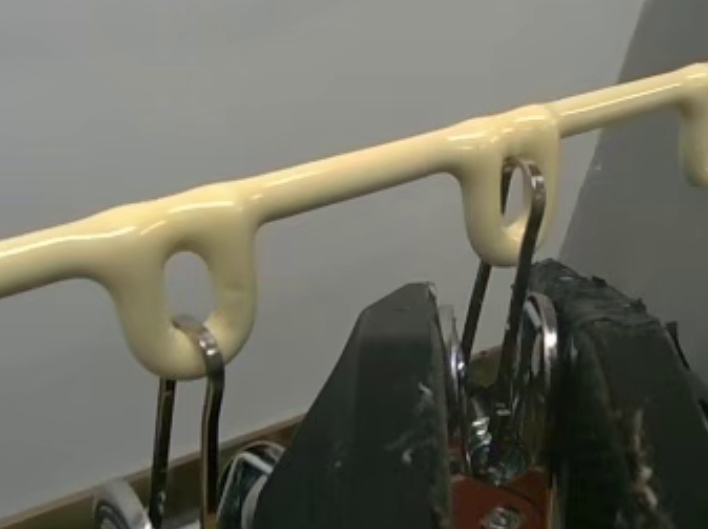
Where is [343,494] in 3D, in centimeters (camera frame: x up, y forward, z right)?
(-1.8, 6.6, -0.1)

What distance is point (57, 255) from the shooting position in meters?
0.086

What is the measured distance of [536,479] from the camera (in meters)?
0.094

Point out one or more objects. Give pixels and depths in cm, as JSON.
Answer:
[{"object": "silver clip", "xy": [503, 425], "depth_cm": 9.1}]

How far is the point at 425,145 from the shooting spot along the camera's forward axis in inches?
4.05

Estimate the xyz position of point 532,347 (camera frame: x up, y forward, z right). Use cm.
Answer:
(-0.9, 8.8, 1.9)

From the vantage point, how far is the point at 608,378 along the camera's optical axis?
0.241 ft

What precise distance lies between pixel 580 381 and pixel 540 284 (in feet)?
0.057

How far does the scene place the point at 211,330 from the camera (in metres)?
0.095

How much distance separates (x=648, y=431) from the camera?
0.067 m

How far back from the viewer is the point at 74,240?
3.45 inches

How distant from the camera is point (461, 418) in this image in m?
0.091
